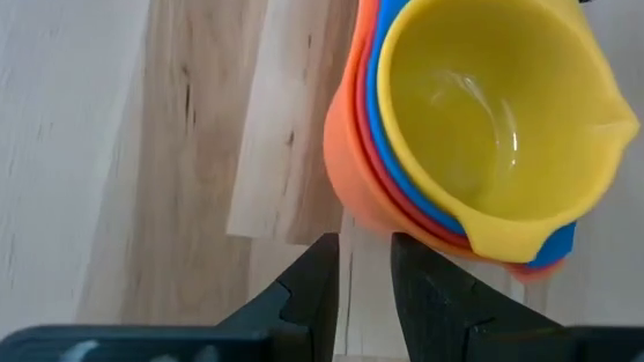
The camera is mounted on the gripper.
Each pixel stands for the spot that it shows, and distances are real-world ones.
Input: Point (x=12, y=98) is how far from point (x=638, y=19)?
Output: 297 mm
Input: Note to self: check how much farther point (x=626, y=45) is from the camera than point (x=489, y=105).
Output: 66 mm
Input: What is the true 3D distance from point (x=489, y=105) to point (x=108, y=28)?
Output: 144 mm
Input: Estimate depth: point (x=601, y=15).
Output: 195 mm
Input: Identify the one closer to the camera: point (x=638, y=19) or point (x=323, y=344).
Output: point (x=323, y=344)
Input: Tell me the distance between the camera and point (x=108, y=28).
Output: 144 mm
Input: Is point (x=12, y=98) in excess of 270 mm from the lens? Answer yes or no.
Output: no
